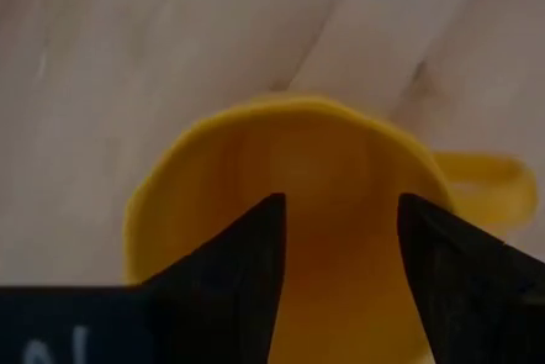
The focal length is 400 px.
Would you need to slide right to line up with the yellow-orange ceramic mug @ x=297, y=147?
A. Yes
B. No
B. No
How far is the yellow-orange ceramic mug @ x=297, y=147 beyond where the jaws currently end, along the gripper axis?
A. 4.4 cm
B. 7.0 cm
B. 7.0 cm
